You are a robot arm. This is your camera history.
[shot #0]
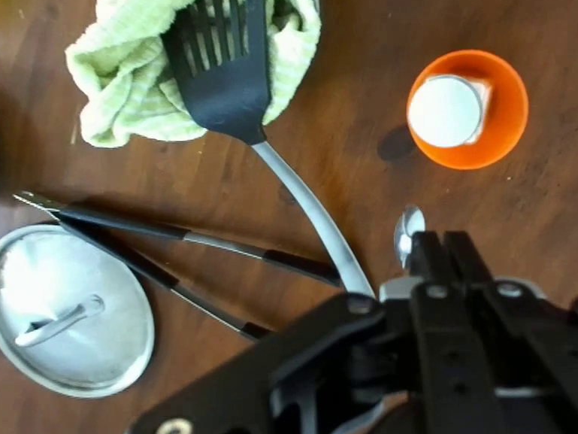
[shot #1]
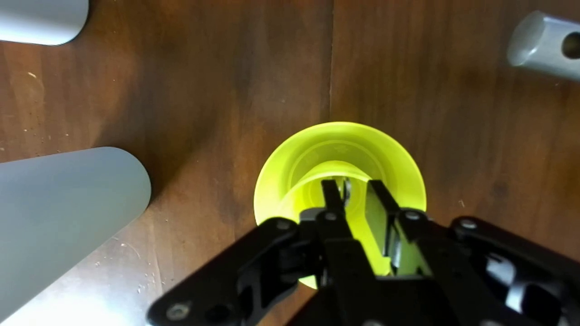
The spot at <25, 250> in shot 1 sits 16.6 centimetres from the camera.
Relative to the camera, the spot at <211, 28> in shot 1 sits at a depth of 26.1 centimetres.
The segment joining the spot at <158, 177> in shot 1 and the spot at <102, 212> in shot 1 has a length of 6.9 centimetres.
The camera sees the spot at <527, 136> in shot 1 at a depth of 25.3 centimetres.
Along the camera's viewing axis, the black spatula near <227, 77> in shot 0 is 37.2 centimetres out.
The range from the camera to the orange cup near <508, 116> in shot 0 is 35.2 centimetres.
